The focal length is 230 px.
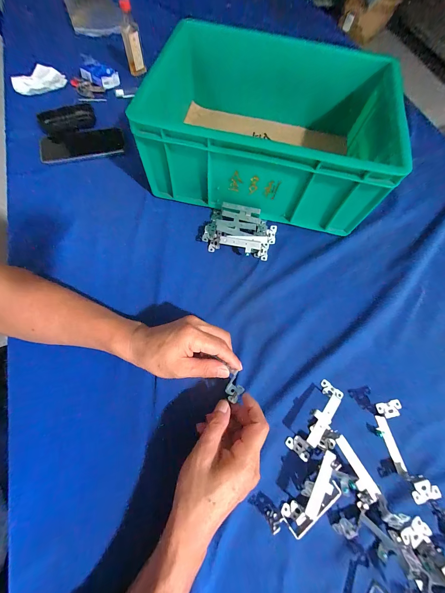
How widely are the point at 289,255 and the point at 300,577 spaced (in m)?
0.422

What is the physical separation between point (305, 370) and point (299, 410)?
0.056m

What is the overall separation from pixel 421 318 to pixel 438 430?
0.164m

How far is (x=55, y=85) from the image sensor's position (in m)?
0.496

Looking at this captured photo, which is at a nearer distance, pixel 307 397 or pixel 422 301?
pixel 307 397

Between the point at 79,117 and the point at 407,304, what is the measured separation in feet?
2.414

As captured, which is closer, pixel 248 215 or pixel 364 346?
pixel 364 346

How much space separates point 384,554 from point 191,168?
568mm

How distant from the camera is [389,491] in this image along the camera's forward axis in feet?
0.947

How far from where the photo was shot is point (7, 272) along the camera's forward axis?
11.03 inches

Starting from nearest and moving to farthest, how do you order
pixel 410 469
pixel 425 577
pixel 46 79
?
1. pixel 425 577
2. pixel 410 469
3. pixel 46 79

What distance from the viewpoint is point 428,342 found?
365mm

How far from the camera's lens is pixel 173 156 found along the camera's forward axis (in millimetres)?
358

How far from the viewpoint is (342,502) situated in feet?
0.921

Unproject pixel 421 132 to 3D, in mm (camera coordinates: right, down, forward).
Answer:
(522, -430, 600)

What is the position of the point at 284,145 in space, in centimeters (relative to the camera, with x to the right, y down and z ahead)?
(8.4, -20.3, 30.8)

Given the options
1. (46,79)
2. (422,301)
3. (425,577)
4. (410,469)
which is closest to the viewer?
(425,577)

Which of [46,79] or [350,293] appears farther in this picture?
[46,79]

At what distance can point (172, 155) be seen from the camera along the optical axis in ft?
1.169

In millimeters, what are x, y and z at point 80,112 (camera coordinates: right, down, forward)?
(-297, -384, 477)

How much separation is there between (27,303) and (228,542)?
1.214 ft

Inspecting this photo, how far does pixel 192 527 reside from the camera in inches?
8.42

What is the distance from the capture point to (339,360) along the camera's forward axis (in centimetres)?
34.4
